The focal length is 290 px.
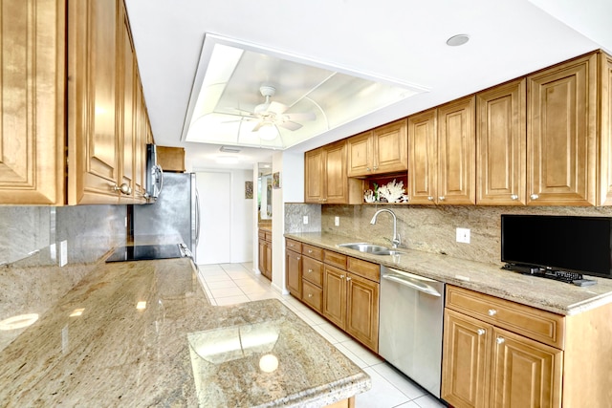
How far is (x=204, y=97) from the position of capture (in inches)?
119

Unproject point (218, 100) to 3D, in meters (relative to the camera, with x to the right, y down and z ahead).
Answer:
(-0.94, -1.11, 3.17)

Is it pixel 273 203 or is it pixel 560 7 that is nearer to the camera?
pixel 560 7

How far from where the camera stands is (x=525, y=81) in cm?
187

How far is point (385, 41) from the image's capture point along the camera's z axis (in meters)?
1.48

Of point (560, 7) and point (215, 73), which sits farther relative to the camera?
point (215, 73)

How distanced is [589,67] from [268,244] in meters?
4.48

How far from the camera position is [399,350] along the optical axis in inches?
92.6

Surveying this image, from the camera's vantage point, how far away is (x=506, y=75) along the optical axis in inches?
72.8

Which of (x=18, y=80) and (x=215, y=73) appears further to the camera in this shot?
(x=215, y=73)

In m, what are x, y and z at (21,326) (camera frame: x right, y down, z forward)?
(-1.01, 0.44, 1.05)

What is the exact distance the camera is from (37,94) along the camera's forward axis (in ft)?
1.79

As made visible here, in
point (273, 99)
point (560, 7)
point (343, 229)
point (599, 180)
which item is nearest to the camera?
point (560, 7)

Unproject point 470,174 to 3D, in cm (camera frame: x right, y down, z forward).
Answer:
(123, -22, 219)

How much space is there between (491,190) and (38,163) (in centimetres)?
236

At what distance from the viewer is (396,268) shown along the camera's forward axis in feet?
7.72

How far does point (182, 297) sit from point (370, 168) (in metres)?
2.32

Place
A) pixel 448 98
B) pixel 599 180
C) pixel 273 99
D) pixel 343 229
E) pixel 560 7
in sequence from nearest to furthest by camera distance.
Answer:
1. pixel 560 7
2. pixel 599 180
3. pixel 448 98
4. pixel 273 99
5. pixel 343 229

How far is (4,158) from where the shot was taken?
0.51 metres

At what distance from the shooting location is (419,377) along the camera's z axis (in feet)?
7.13

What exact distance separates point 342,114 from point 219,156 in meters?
2.47

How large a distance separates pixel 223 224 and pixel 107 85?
19.2ft

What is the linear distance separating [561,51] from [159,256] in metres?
3.05
